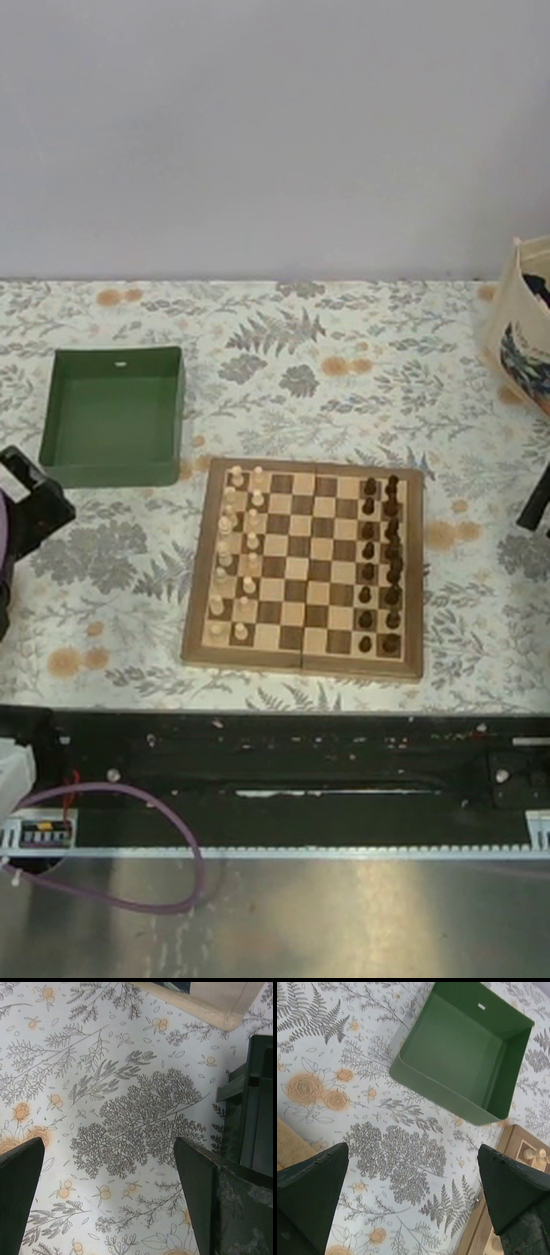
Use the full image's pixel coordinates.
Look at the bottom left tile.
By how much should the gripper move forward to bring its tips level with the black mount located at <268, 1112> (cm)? 6.9
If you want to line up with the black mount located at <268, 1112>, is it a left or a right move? right
